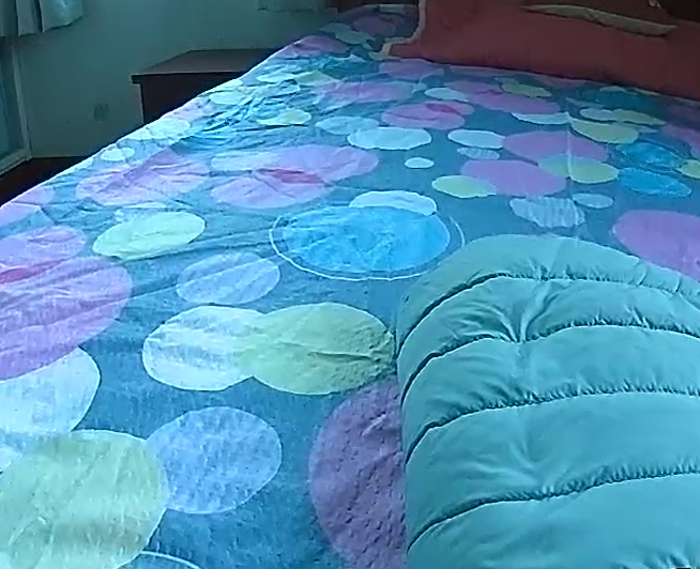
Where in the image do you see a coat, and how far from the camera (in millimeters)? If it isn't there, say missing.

(628, 459), 228mm

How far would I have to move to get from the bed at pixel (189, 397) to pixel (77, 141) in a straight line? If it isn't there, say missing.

~2284mm

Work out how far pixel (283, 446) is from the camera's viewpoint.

~344mm

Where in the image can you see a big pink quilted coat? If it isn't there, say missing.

missing

